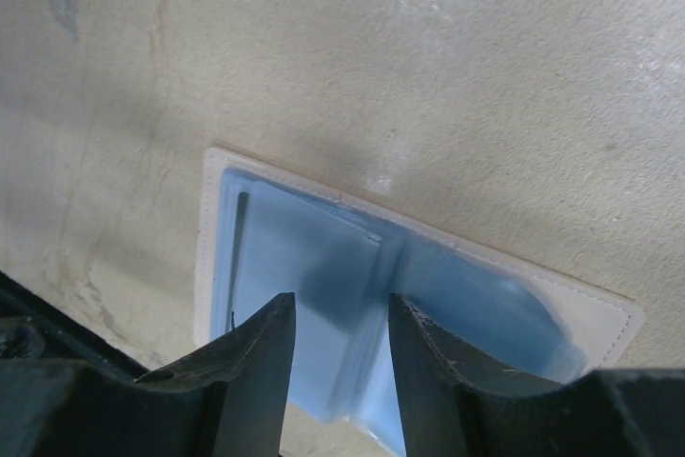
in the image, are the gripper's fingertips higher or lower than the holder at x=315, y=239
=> Lower.
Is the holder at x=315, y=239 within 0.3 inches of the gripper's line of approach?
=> No.
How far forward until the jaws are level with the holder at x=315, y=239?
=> Approximately 1.8 centimetres.
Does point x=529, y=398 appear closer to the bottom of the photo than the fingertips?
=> Yes.
